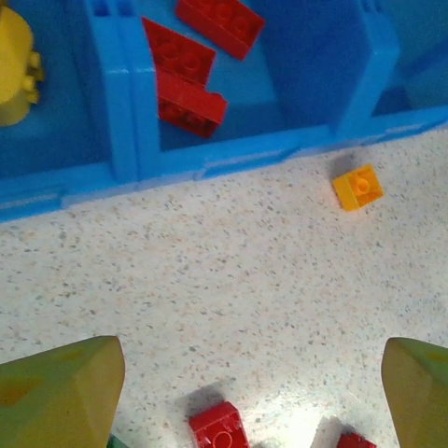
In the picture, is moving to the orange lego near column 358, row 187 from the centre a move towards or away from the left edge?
Away from
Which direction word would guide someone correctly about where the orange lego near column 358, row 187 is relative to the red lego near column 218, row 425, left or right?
Right
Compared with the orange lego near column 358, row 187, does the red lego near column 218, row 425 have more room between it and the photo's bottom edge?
No
